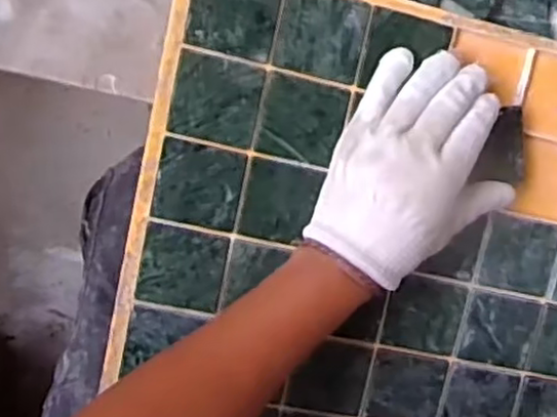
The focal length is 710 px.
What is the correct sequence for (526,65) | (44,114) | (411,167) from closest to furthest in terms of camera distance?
(411,167) < (526,65) < (44,114)

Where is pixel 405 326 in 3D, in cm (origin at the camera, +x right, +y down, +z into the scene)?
(8.2, 7.6, 44.8)

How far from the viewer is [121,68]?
439mm

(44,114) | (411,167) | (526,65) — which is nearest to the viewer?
(411,167)

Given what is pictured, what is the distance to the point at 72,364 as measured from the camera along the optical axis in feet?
1.570

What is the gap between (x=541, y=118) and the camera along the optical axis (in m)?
0.428

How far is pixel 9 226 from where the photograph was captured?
87.0 centimetres

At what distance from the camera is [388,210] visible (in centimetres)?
39.0

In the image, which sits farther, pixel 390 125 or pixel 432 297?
pixel 432 297

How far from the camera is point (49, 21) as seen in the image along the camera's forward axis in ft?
1.437

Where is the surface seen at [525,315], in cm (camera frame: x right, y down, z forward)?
(16.0, 6.9, 44.3)

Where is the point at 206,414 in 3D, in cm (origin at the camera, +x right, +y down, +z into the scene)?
(-3.5, 10.2, 35.7)

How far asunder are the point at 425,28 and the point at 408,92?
0.047 metres

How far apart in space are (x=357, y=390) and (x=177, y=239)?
0.489 ft

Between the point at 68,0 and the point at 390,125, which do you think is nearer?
the point at 390,125

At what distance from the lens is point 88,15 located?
0.439 m

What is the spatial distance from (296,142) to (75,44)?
139 mm

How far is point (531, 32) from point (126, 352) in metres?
0.319

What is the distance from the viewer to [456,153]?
1.268 feet

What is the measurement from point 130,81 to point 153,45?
2.5cm

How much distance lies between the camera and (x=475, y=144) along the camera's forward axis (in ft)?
1.287

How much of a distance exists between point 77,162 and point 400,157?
0.567 metres

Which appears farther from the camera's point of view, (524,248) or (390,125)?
(524,248)
